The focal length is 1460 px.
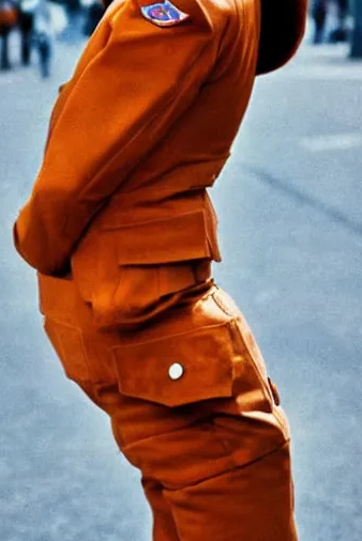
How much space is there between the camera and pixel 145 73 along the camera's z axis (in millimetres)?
2114

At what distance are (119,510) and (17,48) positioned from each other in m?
35.4

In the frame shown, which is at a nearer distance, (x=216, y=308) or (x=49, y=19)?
(x=216, y=308)

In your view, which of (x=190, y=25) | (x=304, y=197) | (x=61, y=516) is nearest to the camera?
(x=190, y=25)

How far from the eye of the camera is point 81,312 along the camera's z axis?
2.26m

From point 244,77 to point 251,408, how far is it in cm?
52

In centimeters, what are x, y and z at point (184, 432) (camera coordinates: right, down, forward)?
(1, 25, 227)

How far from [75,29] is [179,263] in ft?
153

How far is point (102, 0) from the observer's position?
2.63 m

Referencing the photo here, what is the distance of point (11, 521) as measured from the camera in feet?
12.9

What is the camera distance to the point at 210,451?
7.44ft

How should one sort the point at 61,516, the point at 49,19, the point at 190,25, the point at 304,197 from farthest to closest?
the point at 49,19 > the point at 304,197 > the point at 61,516 > the point at 190,25

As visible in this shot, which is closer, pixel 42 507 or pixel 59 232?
pixel 59 232

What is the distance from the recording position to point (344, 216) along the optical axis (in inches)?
343

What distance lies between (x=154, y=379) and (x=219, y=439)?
14 centimetres

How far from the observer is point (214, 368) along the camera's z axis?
7.33ft

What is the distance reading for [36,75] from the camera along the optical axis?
23729 mm

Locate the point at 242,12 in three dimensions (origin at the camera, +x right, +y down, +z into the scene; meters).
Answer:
(0.09, -0.39, 2.20)

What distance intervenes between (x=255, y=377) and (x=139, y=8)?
61 centimetres

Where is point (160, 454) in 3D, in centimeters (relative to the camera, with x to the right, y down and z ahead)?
(-3, 29, 228)

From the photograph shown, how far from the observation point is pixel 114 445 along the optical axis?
4.59 meters

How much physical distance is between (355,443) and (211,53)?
2.63m

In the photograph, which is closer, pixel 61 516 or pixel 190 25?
pixel 190 25
